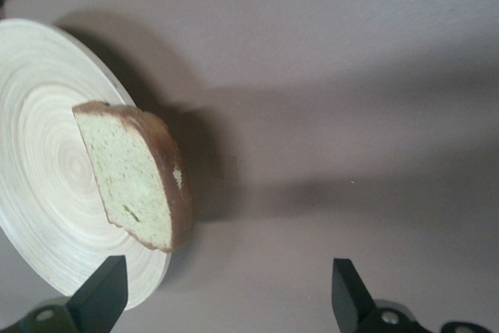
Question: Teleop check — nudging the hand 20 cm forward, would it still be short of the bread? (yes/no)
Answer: no

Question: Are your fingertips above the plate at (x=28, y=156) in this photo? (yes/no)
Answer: No.

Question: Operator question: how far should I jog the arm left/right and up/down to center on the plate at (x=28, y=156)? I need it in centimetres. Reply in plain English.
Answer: About 24.5 cm left and 1.4 cm up.

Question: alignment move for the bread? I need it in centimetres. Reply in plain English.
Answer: Adjust 8.0 cm left and 2.1 cm up.

